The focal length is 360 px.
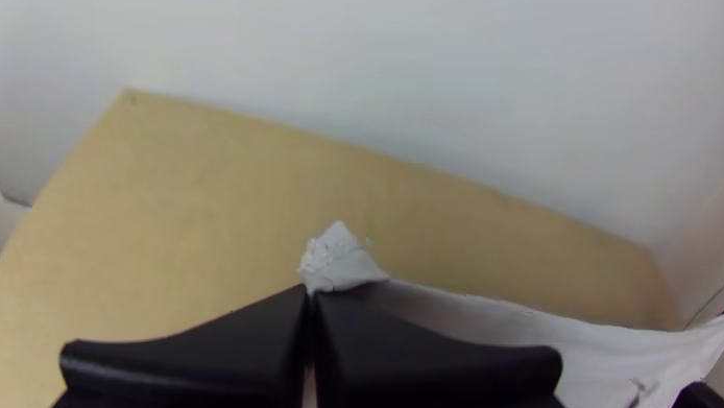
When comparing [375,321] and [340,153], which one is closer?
[375,321]

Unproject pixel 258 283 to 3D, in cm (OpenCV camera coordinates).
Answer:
(-8.9, 7.0, 30.1)

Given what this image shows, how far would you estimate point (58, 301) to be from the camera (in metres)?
0.205

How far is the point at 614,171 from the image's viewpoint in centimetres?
61.9

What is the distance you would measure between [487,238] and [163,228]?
0.398 metres

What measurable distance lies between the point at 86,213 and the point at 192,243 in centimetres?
11.4

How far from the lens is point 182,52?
1.308ft

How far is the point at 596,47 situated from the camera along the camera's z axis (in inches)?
17.17

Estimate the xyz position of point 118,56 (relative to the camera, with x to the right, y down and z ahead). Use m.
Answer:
(-0.328, -0.205, 0.382)

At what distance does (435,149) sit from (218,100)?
1.083 feet

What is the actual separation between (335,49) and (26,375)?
18.65 inches

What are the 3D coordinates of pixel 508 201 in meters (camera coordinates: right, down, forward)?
(0.246, -0.003, 0.569)

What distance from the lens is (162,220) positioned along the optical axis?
302 mm

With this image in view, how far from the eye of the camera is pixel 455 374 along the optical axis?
0.133 feet

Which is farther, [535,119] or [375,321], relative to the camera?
[535,119]

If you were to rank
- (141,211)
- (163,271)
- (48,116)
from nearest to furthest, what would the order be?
(163,271), (141,211), (48,116)

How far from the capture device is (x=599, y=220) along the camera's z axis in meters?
0.718

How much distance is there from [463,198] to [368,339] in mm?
483

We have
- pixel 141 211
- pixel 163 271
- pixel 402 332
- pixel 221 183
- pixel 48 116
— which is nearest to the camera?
pixel 402 332

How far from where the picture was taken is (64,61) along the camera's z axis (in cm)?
36.3

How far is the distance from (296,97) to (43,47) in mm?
409

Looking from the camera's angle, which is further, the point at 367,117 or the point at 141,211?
the point at 367,117

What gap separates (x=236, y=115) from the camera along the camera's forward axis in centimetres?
45.9
